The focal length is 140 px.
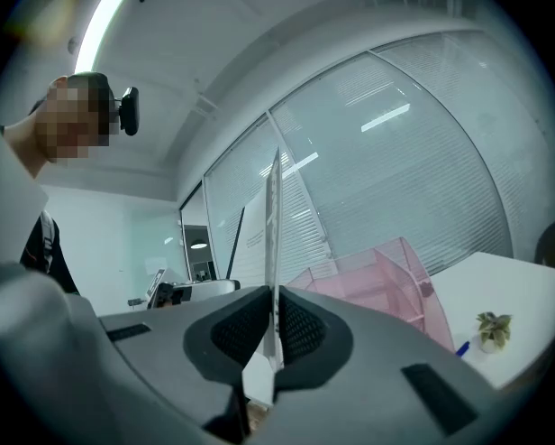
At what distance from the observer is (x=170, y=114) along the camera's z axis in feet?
4.528

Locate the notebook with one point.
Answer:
[272,228]

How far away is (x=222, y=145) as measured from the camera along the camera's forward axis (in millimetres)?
1362

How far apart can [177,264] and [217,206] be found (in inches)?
47.17

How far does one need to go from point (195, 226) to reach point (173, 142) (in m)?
1.546

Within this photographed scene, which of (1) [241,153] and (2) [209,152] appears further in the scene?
(2) [209,152]

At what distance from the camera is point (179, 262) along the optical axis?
1711 mm

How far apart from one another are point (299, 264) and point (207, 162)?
157.9 centimetres

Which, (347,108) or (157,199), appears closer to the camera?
(347,108)

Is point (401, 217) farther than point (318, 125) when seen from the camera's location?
No

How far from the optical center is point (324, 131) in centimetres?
75.8

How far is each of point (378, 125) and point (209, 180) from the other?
1658 mm

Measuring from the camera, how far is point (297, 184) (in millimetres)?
848

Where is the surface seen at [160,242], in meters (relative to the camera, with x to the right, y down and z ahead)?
(-1.701, 0.295, 1.612)

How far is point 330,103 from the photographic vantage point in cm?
73.3

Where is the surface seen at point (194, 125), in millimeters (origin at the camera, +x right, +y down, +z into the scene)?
(-1367, -1589, 1742)

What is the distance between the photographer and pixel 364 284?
36.3 centimetres

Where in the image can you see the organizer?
[382,282]

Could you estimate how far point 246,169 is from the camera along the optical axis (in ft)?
3.706
